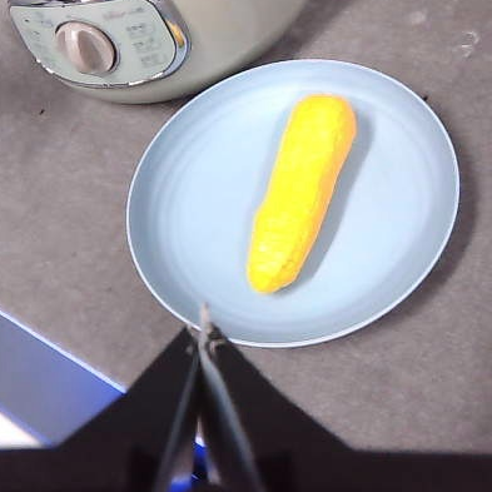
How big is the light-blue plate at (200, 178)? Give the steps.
Physical span: about 19.8 cm
Edge pixels: (128, 203), (457, 203)
Apparent span = 457 - 128 = 329 px
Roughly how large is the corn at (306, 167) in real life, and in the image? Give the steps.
Physical span: about 12.7 cm
Edge pixels: (260, 292), (333, 96)
Apparent span = sqrt((333 - 260)^2 + (292 - 96)^2) = 209 px
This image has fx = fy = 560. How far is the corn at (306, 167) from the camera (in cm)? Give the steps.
Depth = focal length * physical span / apparent span = 560 * 12.7 / 209 = 34.0 cm
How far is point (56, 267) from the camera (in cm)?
39.4
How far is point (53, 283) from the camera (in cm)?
38.8
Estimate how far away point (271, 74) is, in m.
0.390
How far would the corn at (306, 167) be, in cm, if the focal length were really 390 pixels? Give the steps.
Depth = focal length * physical span / apparent span = 390 * 12.7 / 209 = 23.7 cm
